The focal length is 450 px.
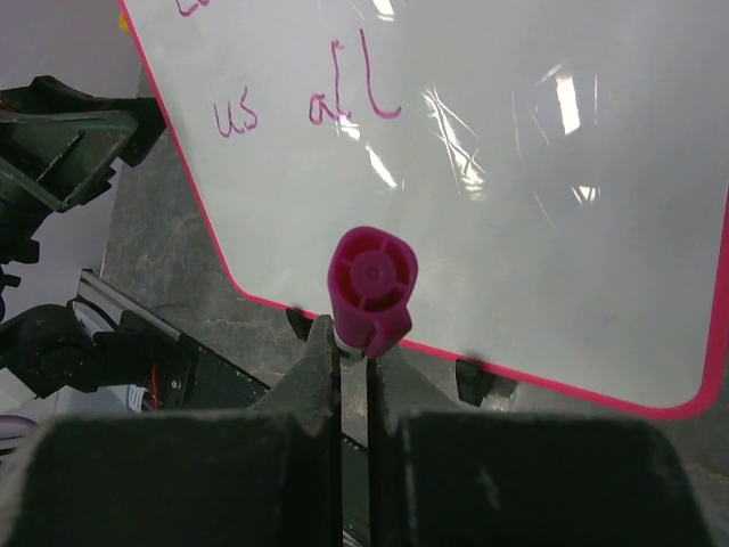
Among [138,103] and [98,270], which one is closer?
[138,103]

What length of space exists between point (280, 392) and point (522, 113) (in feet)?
0.45

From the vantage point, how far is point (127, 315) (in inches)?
23.62

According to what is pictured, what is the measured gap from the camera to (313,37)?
212mm

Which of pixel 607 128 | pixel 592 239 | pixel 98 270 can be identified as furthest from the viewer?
pixel 98 270

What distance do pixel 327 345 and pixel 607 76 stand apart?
12.5 centimetres

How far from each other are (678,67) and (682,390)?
0.406 ft

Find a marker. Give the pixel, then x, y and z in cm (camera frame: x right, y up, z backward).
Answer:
[373, 286], at (0.2, -0.2, -6.4)

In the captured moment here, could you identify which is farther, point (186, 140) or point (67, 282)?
point (67, 282)

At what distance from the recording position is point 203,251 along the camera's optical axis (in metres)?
0.50

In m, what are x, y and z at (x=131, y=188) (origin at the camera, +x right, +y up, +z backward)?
(-0.340, 0.126, -0.652)

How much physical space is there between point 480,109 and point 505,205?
41mm

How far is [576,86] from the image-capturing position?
0.15 meters

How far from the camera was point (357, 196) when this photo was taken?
0.24 metres

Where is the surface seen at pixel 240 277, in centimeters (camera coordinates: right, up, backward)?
(-10.5, -0.3, -38.4)

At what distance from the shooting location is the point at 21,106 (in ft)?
1.13

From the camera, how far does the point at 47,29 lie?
636 millimetres

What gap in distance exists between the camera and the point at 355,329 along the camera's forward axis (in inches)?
3.11
